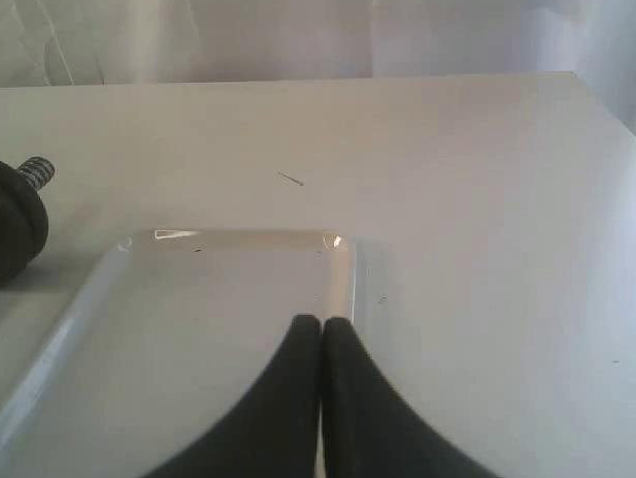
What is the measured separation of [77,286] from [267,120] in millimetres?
271

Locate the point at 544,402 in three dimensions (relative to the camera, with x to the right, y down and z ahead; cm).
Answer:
(11.3, 8.1, 25.9)

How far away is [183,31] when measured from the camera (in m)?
0.658

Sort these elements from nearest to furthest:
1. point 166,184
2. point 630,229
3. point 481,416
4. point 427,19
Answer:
1. point 481,416
2. point 630,229
3. point 166,184
4. point 427,19

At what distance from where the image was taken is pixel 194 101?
0.608 metres

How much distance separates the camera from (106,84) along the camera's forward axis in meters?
0.714

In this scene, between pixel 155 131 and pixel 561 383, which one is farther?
pixel 155 131

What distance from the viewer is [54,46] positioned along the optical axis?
0.692 m

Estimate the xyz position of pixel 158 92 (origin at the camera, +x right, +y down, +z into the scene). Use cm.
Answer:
(-20.2, -18.6, 64.1)

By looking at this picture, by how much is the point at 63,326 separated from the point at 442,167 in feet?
1.026

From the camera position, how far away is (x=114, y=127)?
1.855 ft

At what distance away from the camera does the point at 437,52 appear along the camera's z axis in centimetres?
63.2

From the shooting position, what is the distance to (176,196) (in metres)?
0.440

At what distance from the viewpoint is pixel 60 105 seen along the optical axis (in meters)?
0.635

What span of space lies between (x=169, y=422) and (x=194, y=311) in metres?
0.077

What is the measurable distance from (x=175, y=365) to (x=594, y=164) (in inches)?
14.18

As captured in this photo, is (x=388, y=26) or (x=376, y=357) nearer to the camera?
(x=376, y=357)

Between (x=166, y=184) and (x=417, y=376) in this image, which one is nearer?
(x=417, y=376)

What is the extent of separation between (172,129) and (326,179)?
208 mm

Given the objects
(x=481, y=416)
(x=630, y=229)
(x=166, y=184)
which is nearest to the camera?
(x=481, y=416)

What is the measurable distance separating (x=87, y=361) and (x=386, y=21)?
1.685 ft

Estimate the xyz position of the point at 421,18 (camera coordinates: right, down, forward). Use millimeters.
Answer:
(126, -270, 613)

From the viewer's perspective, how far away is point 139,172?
0.479 metres
